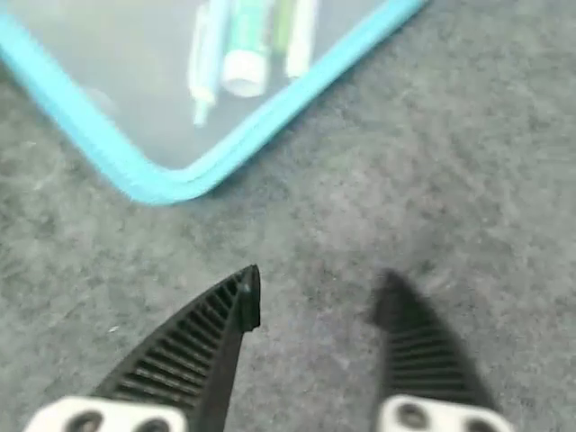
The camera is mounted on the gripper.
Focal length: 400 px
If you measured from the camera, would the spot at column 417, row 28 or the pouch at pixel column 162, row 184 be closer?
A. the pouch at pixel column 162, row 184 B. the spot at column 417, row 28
A
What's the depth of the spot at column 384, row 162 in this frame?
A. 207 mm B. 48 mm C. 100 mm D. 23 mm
A
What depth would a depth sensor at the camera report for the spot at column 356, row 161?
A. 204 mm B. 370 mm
A
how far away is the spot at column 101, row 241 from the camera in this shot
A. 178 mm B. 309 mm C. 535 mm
A
